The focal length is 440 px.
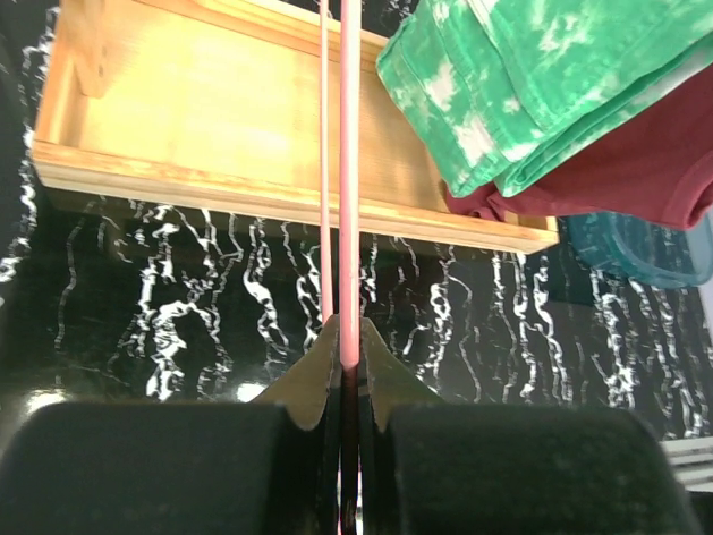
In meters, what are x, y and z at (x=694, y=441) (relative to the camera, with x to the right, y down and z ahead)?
(0.516, 0.266, 0.662)

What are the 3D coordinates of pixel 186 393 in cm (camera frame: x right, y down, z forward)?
(-15.0, 11.2, 38.8)

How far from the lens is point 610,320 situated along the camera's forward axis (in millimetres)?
653

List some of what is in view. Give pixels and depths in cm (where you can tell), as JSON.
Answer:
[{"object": "green mottled trousers", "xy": [528, 75], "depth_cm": 33.5}, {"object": "teal plastic container", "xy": [642, 247]}, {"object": "wooden tray", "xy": [222, 132], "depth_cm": 46.4}]

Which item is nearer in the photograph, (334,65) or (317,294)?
(317,294)

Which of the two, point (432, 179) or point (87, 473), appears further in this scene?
point (432, 179)

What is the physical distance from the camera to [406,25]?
0.440 m

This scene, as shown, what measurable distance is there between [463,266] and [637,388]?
0.340 m

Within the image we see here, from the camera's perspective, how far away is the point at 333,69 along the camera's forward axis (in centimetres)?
54.3

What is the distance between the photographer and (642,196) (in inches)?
16.39

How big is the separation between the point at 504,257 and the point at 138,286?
1.459 feet

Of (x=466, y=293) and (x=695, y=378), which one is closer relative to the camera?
(x=466, y=293)

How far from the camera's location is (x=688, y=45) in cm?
26.4

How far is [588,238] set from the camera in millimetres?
631

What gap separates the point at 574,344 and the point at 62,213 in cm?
62.1

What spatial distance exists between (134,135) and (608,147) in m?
0.479

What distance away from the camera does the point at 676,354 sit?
0.699 meters

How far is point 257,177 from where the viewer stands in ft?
1.533
